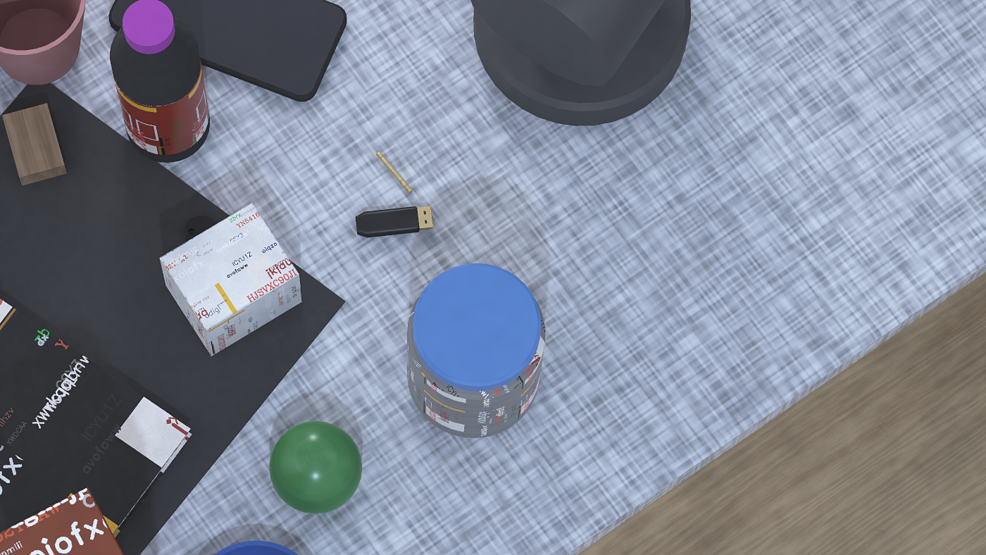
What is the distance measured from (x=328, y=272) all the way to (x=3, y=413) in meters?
0.222

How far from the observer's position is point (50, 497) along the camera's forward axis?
2.027 metres

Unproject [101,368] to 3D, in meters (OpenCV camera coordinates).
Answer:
(-0.243, 0.056, 2.053)

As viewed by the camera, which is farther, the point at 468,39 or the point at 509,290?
the point at 468,39

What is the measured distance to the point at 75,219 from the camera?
209.6 centimetres

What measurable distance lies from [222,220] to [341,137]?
0.394 feet

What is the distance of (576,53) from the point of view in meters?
2.017

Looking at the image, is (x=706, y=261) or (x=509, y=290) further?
(x=706, y=261)

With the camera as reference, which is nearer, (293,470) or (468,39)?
(293,470)

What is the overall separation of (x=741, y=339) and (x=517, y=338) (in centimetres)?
18.8

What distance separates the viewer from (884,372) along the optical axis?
2707 millimetres

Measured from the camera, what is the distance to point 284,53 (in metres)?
2.126

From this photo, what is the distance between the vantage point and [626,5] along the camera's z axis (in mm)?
1997

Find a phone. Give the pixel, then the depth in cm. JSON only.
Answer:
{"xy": [260, 39], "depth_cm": 212.9}

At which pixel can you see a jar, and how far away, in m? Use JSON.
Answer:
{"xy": [475, 350], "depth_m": 1.958}

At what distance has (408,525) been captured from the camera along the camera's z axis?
2044mm

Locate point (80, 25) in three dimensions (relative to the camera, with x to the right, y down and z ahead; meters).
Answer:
(-0.257, -0.157, 2.065)

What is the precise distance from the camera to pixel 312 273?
2091 millimetres

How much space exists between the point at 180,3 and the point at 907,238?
1.605ft
